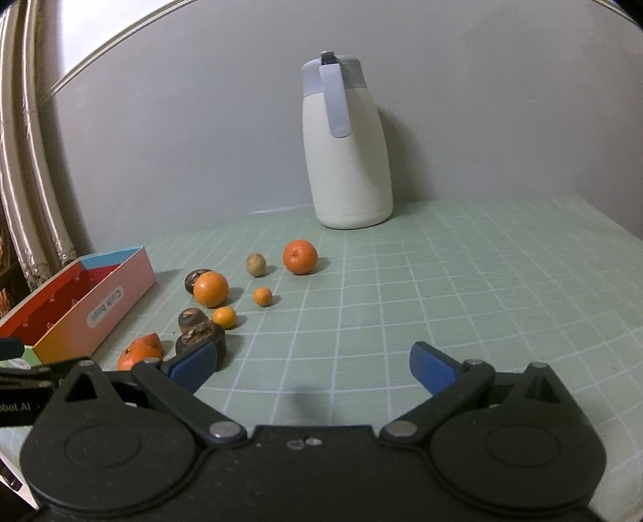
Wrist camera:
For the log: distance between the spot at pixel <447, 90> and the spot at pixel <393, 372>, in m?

0.481

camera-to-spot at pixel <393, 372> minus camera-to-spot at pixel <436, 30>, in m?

-0.174

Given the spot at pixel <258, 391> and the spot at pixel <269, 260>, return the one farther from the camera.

spot at pixel <269, 260>

